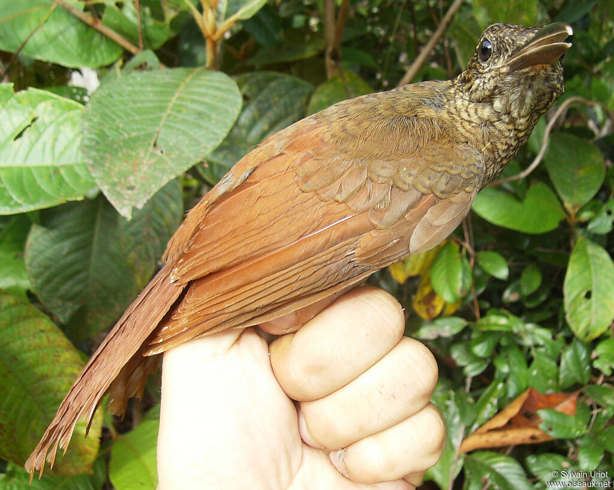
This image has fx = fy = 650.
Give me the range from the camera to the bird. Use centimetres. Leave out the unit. 22.5
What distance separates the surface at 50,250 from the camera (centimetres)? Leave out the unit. 28.9
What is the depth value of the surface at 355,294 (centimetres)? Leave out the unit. 24.1
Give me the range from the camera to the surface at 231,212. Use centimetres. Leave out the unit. 22.7
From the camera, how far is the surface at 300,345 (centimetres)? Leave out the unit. 23.3
